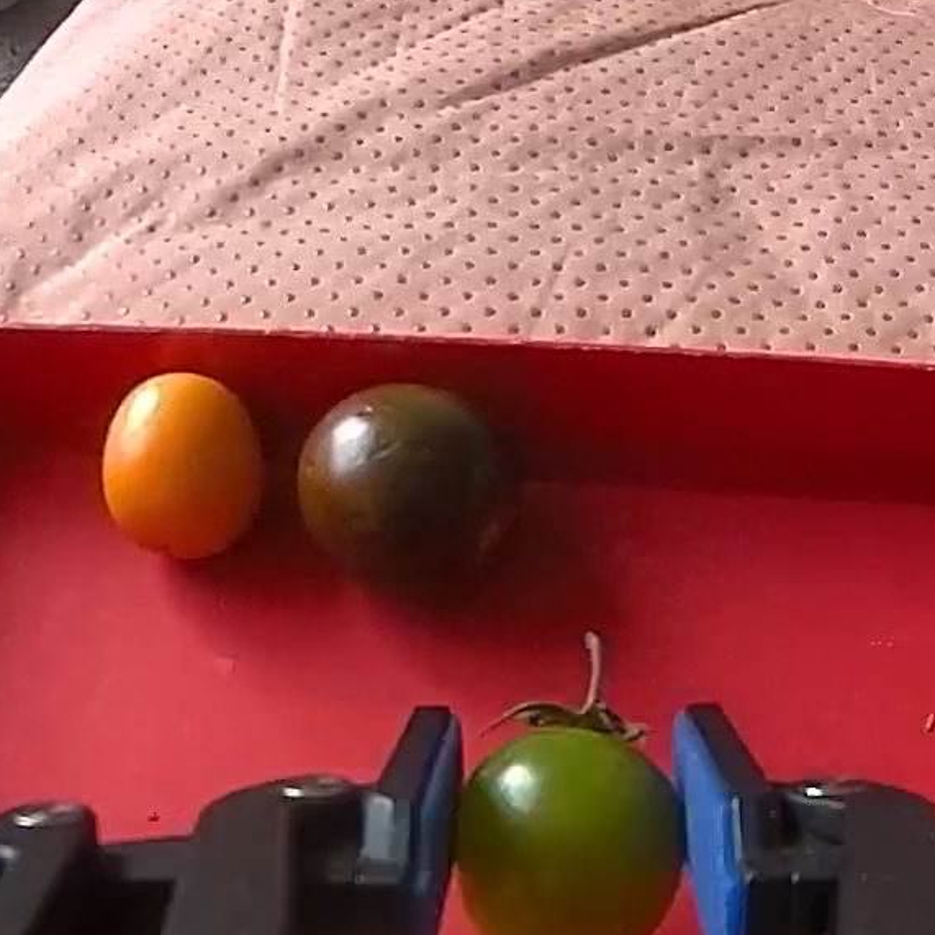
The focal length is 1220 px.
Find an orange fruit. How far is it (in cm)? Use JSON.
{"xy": [177, 465], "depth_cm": 20.5}
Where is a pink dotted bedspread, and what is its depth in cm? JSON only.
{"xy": [706, 87], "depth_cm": 32.6}
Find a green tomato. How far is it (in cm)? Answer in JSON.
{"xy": [569, 863], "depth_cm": 13.4}
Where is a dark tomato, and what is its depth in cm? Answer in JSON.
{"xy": [405, 485], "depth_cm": 19.9}
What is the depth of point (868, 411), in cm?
22.0
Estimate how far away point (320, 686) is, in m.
0.20
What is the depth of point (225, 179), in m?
0.30
